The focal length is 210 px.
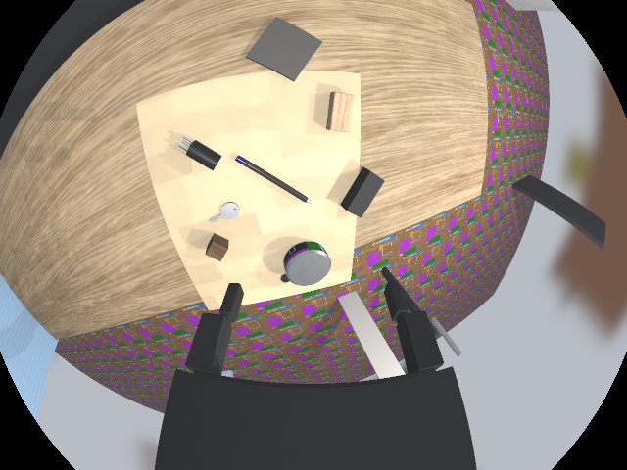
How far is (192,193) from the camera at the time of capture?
0.890 feet

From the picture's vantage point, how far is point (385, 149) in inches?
12.79

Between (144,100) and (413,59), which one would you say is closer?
(144,100)

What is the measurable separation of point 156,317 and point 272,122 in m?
1.75

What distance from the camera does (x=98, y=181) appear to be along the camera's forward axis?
0.20 metres

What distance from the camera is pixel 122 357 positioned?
1.38m

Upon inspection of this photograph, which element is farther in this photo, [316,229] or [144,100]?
[316,229]

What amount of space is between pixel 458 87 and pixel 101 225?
0.75m

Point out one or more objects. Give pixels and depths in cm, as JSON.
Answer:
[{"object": "block", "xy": [361, 192], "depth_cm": 32.5}, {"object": "pen", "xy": [272, 178], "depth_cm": 29.0}, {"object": "can", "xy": [307, 263], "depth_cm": 35.9}, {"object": "tile", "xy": [284, 48], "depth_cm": 19.6}, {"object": "plug", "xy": [201, 153], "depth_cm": 22.4}, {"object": "key", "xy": [227, 211], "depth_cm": 30.1}]

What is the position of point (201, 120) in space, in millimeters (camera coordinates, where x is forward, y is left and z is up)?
(223, 152, 154)

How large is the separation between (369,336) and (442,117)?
4.510ft

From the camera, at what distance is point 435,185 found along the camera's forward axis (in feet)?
1.31

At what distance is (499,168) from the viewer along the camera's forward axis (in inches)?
59.07

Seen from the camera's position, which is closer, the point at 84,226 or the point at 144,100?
the point at 144,100

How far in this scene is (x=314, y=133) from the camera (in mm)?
281

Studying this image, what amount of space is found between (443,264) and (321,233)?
214.5 cm

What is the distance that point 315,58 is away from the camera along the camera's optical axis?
0.22m

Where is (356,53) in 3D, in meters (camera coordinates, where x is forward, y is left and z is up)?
(0.224, -0.064, 0.274)
